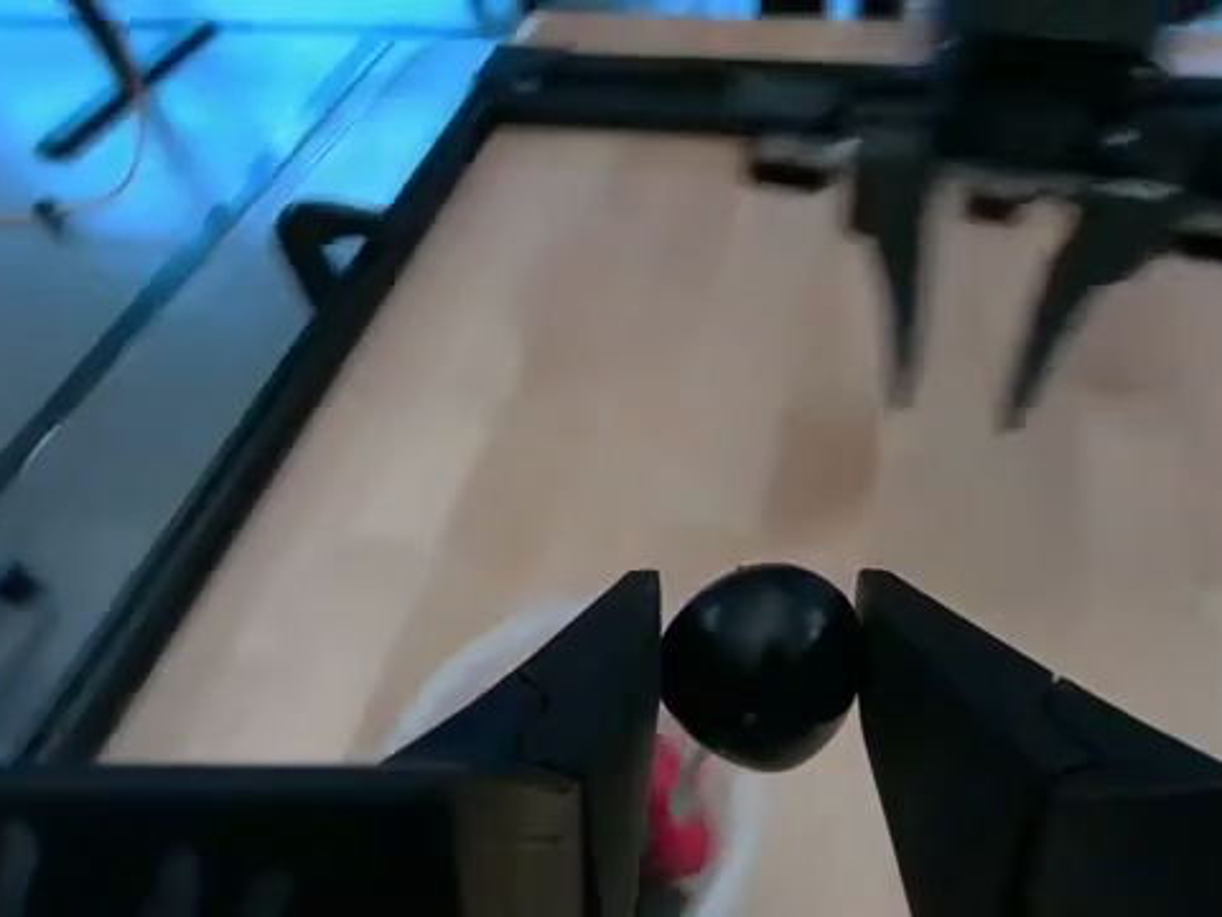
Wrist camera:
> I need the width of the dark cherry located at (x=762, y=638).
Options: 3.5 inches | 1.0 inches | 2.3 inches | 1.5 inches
1.0 inches
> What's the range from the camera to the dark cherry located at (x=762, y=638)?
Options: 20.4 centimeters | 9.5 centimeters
9.5 centimeters
